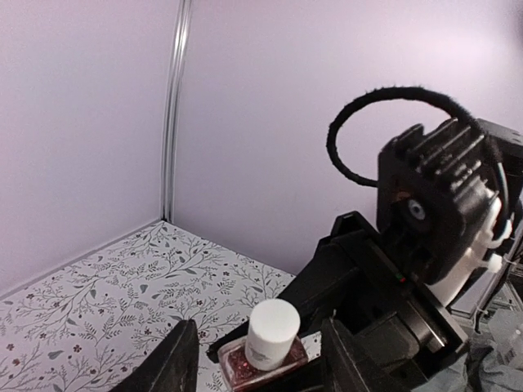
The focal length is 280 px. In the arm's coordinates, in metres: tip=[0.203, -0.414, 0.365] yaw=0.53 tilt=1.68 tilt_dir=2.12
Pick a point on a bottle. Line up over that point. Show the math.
Bottle: pixel (271, 350)
Going straight down, the gripper lands at: (254, 351)
Error right in the image ≈ 0.004 m
Error up in the image ≈ -0.011 m
Image right, in the arm's axes = (cos(yaw), sin(yaw)) = (cos(0.53), sin(0.53)) = (0.863, 0.506)
Image up, in the arm's axes = (-sin(yaw), cos(yaw)) = (-0.506, 0.863)
Move = error right * image right + error up * image up = 0.004 * (0.863, 0.506) + (-0.011) * (-0.506, 0.863) = (0.009, -0.007) m
Goal = tip + move = (0.203, -0.414) + (0.009, -0.007) = (0.212, -0.421) m
Length of the move = sqrt(0.009^2 + (-0.007)^2) = 0.011 m
Lined up before the move (within 0.02 m)? 0.011 < 0.02, so yes
